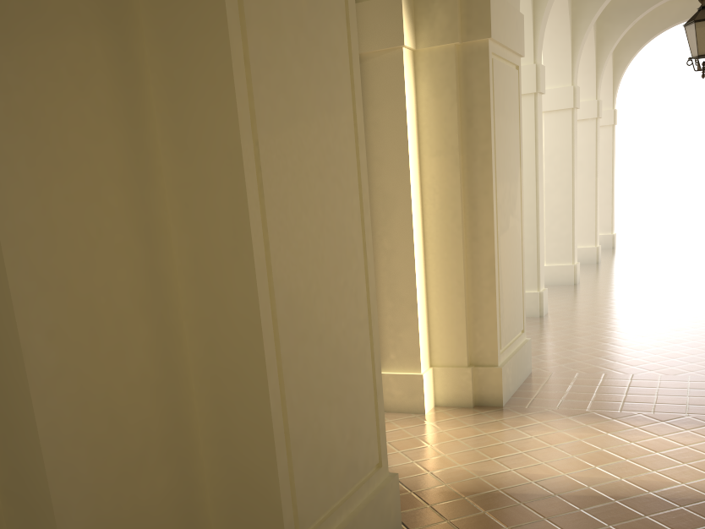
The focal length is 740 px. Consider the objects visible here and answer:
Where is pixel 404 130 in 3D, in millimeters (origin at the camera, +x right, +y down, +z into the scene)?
(493, -1254, 7409)

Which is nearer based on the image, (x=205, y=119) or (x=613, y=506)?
(x=205, y=119)

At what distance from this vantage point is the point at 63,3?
3125mm

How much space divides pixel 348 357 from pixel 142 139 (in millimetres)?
1689

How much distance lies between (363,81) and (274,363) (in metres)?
4.54

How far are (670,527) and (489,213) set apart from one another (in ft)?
12.1

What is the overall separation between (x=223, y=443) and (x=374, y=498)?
4.25ft

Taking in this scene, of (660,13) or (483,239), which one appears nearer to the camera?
(483,239)

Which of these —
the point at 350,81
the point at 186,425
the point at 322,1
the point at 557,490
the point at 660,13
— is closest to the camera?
the point at 186,425

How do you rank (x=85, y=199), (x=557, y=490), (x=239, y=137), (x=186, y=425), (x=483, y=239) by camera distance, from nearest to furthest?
(x=85, y=199)
(x=239, y=137)
(x=186, y=425)
(x=557, y=490)
(x=483, y=239)

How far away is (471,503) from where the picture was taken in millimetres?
5295

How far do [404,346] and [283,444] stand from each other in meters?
4.13

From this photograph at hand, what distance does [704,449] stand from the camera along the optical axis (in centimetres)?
601

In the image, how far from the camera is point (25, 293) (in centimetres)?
281

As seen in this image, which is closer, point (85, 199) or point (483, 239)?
point (85, 199)

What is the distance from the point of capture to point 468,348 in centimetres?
777

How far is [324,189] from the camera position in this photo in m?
4.15

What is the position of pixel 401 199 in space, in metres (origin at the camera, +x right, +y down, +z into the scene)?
(0.48, -0.63, 7.49)

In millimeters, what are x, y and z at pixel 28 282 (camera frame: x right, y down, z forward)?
(-1238, 69, 2830)

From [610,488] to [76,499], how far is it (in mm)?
3984

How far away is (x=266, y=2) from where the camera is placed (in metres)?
3.68

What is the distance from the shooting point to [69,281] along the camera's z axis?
119 inches

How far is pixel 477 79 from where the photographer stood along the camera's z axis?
7.48 metres
